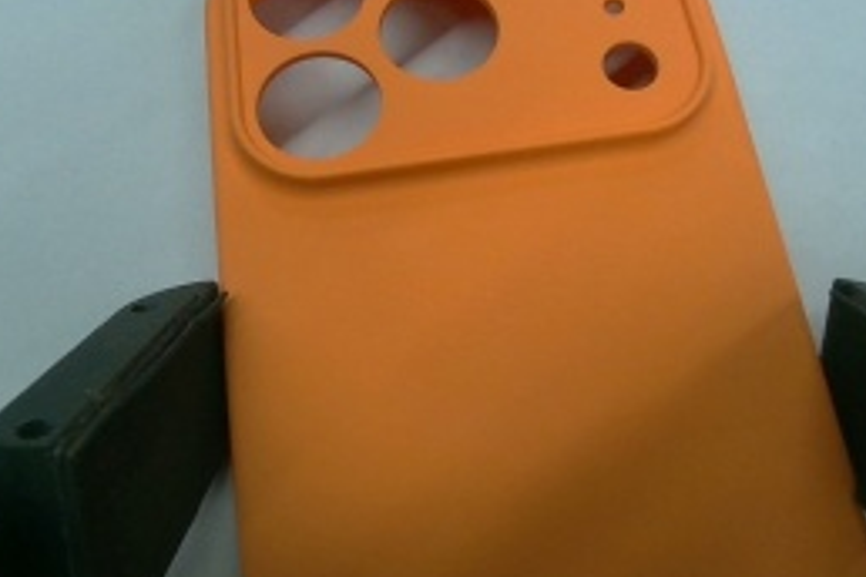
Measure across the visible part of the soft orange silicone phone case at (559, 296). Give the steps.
True size: about 6.7 cm
Opposite edges: (230, 322), (789, 279)
Size in the image = sqrt((789 - 230)^2 + (322 - 279)^2) = 561 px
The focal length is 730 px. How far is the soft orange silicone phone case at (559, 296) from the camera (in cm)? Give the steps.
Depth = focal length * true size / size in the image = 730 * 6.7 / 561 = 8.7 cm
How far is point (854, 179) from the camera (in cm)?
11.2
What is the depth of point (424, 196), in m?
0.09
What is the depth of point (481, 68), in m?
0.09
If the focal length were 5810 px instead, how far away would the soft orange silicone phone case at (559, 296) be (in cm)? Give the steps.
Depth = focal length * true size / size in the image = 5810 * 6.7 / 561 = 69.4 cm
